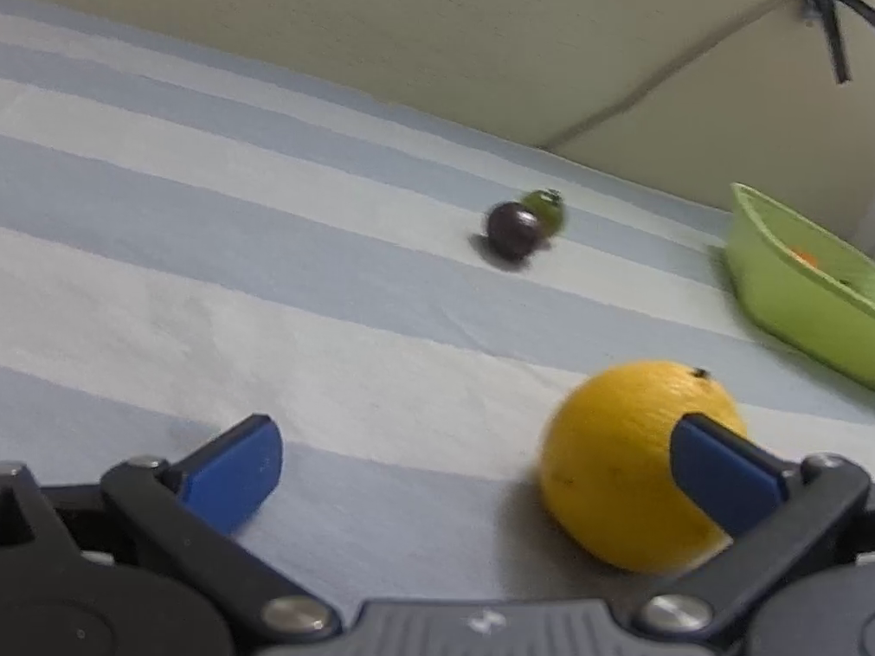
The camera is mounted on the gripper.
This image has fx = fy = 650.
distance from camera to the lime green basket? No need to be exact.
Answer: Close to 35 centimeters.
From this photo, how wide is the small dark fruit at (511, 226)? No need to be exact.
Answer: I'd estimate 3 centimeters.
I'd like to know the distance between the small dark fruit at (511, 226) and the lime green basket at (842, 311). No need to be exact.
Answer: ~22 centimeters
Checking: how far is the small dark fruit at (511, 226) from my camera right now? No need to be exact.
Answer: About 31 centimeters.
